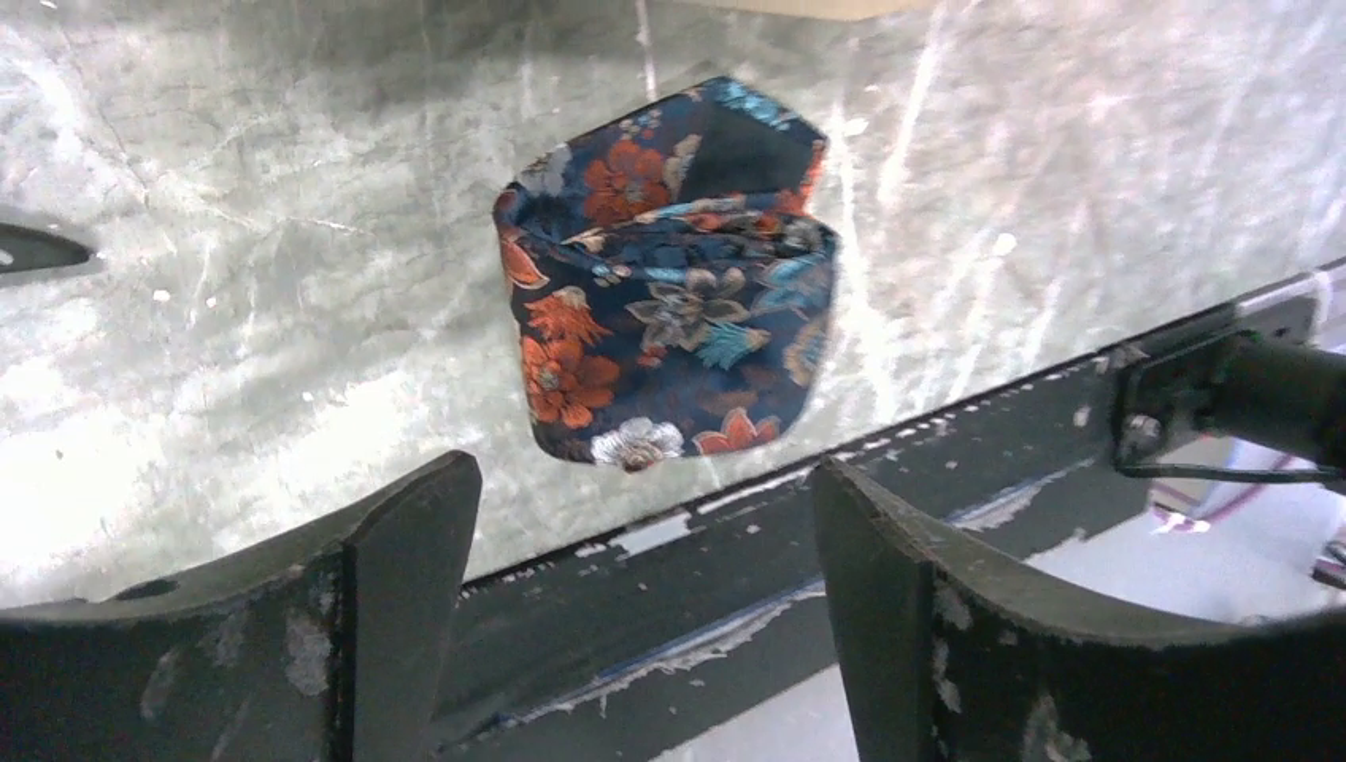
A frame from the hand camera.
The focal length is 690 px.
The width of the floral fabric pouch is four inches.
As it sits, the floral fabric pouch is three inches tall.
